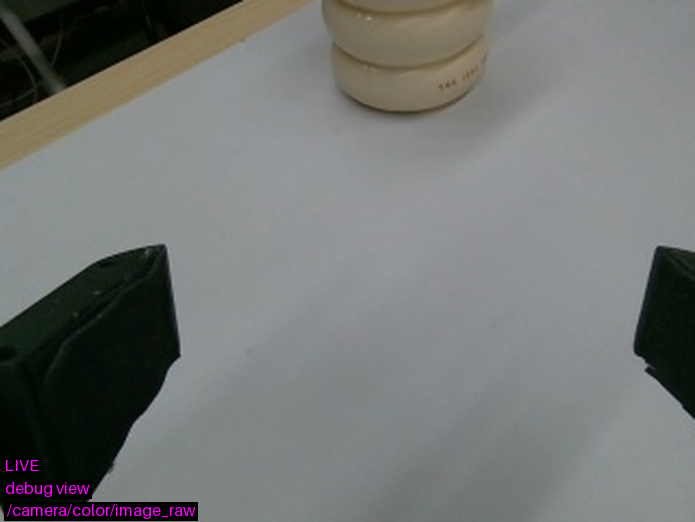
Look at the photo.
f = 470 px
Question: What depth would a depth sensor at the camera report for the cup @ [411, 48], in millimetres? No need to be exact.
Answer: about 258 millimeters

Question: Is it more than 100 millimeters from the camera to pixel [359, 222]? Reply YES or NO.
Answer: YES

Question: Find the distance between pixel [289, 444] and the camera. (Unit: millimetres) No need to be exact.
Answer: about 190 millimeters

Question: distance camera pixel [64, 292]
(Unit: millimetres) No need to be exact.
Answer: about 76 millimeters

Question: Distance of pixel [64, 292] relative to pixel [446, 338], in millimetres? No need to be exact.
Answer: about 162 millimeters

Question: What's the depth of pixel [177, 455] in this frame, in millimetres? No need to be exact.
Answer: about 193 millimeters

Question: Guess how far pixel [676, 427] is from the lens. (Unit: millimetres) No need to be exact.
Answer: about 174 millimeters

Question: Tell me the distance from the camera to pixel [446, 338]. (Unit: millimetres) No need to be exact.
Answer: about 208 millimeters

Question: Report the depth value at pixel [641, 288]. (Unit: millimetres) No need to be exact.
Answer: about 210 millimeters

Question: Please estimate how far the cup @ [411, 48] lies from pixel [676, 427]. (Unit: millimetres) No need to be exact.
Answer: about 220 millimeters

